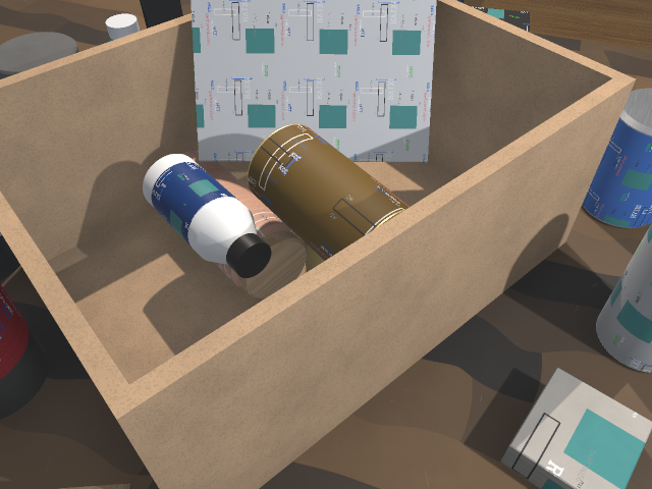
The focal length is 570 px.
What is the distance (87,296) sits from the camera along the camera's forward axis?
49.1 centimetres

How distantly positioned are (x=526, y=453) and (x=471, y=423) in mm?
51

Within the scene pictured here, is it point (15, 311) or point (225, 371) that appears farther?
point (15, 311)

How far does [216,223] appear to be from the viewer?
402 millimetres

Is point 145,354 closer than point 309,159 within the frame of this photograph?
No

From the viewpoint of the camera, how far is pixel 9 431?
41.3cm

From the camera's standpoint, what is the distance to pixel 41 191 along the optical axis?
1.564 feet

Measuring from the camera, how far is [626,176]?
502mm

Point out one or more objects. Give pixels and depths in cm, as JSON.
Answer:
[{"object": "bottle", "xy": [206, 214], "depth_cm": 40.5}, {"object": "can", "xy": [319, 189], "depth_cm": 37.8}]

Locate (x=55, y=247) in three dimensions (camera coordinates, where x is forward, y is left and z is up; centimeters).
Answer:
(51.7, 24.5, -0.2)

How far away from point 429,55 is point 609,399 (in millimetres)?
296

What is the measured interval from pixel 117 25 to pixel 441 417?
464 mm

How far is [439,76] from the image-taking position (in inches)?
21.27

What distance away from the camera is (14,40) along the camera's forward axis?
54.0 centimetres

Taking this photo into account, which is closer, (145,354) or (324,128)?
(145,354)

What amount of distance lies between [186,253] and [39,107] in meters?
0.170

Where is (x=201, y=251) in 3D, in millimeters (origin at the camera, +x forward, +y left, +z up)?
(412, 90, -5)

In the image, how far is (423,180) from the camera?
23.18 inches
